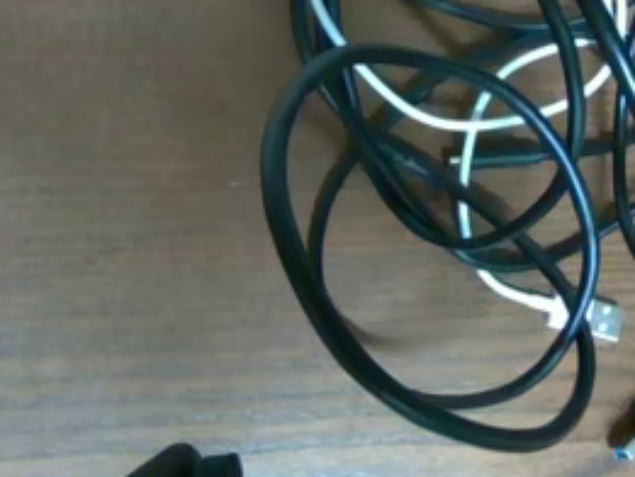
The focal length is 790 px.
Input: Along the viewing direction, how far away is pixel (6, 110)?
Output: Approximately 10.0 inches.
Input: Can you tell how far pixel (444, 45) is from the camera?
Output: 10.7 inches from the camera.
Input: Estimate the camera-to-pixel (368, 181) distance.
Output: Roughly 10.3 inches from the viewpoint.
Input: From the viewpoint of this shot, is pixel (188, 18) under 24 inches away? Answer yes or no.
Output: Yes
